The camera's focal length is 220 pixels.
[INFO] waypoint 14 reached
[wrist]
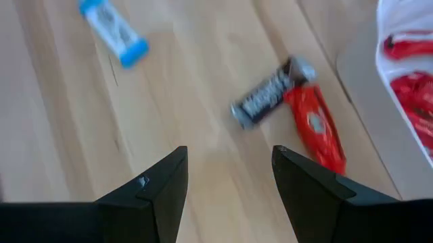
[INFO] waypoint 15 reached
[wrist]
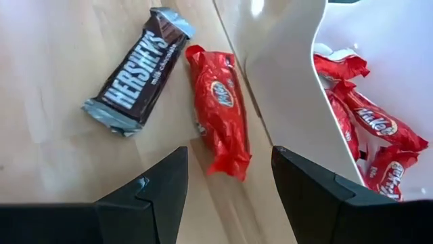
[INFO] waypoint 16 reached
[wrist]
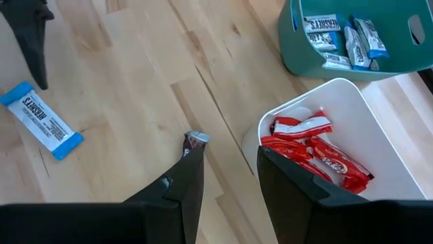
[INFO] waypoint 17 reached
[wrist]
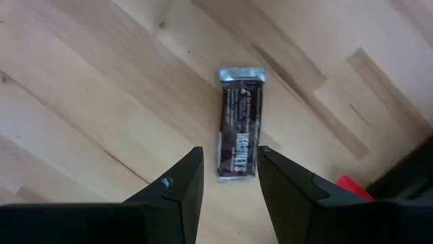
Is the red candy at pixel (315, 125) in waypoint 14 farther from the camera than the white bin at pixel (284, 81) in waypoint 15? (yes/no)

Yes

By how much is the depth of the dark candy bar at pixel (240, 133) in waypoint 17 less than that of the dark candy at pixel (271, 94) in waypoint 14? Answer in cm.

5.6 cm

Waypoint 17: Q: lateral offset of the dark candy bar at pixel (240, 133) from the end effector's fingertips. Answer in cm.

Right 0.7 cm

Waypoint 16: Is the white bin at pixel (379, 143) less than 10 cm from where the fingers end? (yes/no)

No

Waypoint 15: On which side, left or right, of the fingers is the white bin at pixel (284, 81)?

Right

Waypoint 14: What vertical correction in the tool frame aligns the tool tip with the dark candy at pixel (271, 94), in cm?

Up 0.4 cm

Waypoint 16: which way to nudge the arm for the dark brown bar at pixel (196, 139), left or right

Left

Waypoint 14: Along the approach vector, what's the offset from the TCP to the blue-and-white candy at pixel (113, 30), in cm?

Approximately 16.6 cm

